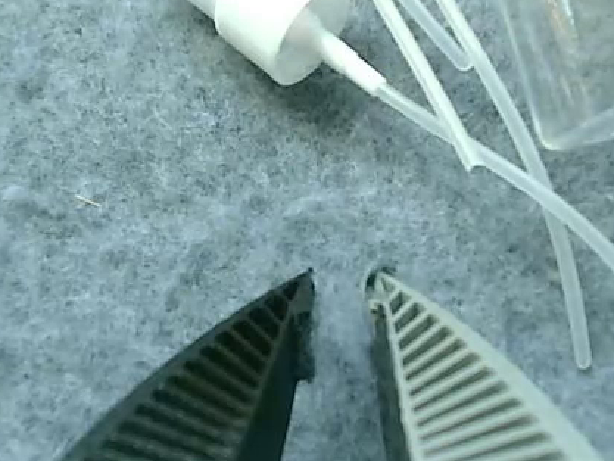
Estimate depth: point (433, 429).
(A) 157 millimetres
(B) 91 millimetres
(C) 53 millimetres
(B) 91 millimetres

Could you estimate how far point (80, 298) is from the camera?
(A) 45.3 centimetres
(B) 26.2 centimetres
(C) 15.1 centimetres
(C) 15.1 centimetres

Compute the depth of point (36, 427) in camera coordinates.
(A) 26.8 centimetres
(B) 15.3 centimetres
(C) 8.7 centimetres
(B) 15.3 centimetres

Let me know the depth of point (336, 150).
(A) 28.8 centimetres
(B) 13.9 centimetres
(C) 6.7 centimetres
(B) 13.9 centimetres

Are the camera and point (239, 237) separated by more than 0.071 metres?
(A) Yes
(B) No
(A) Yes

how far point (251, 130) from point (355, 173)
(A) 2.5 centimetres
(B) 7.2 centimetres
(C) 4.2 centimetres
(A) 2.5 centimetres

